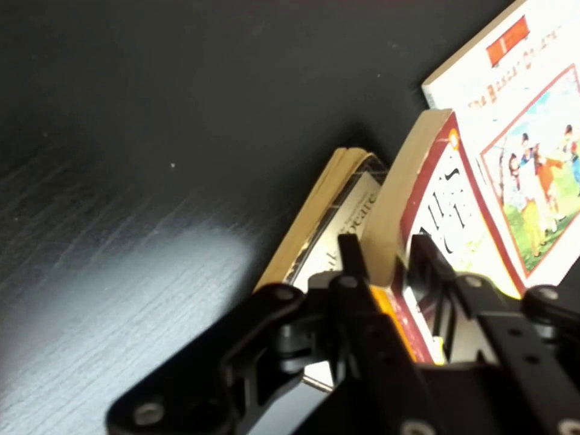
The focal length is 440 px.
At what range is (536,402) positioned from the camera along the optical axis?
0.07m

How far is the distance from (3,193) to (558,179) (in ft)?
1.08

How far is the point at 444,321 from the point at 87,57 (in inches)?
5.97

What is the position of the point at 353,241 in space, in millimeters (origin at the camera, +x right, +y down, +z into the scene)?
(23, 9, 158)

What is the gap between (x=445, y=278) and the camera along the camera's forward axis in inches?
5.16

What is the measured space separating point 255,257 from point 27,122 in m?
0.10

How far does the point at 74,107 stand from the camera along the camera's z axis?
0.16 metres

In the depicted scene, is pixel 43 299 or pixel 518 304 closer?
pixel 518 304

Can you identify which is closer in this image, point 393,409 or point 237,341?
point 393,409

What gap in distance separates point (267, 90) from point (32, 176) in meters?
0.10

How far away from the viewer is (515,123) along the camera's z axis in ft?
0.92

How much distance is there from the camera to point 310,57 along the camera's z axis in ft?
0.69

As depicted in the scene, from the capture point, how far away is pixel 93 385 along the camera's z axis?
7.04 inches

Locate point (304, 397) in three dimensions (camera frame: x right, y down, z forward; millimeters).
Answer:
(8, 96, 235)

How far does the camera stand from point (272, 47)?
7.84 inches

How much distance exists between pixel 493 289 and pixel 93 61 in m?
0.16

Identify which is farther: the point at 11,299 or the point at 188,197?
the point at 188,197

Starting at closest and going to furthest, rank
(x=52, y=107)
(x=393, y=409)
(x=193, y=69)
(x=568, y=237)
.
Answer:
(x=393, y=409) → (x=52, y=107) → (x=193, y=69) → (x=568, y=237)

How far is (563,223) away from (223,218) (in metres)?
0.26

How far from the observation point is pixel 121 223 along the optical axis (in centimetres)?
17.6

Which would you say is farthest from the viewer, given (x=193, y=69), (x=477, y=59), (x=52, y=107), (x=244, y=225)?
(x=477, y=59)

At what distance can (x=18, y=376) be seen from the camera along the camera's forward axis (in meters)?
0.17

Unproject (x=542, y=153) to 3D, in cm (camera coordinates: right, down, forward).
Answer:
(17.2, -4.3, 29.8)
